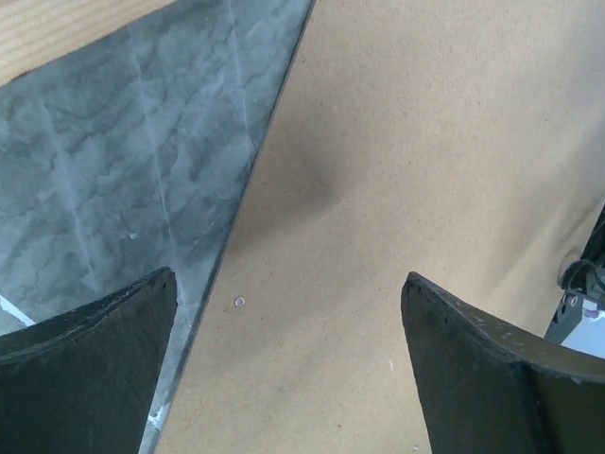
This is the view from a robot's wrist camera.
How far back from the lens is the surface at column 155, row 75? 133 mm
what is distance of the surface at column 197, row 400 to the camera 180 mm
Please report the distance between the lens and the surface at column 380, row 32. 174 mm
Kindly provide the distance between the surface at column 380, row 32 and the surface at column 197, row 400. 179 mm
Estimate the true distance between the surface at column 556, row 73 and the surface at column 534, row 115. 30 mm
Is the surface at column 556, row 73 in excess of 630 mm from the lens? No
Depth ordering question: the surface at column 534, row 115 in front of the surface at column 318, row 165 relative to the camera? No
